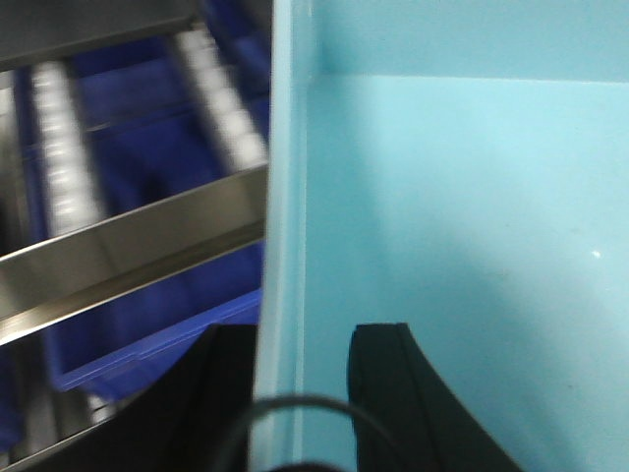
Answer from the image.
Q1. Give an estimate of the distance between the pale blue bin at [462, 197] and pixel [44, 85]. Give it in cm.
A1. 45.8 centimetres

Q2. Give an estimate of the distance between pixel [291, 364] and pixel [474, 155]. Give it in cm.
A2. 13.4 centimetres

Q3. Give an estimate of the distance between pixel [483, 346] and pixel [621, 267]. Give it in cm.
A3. 6.9 centimetres

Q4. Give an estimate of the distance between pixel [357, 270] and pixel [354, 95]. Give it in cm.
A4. 8.7 centimetres

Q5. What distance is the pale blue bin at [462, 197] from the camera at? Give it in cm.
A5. 21.1 centimetres

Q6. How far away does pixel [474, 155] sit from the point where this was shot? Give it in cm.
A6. 21.7 centimetres

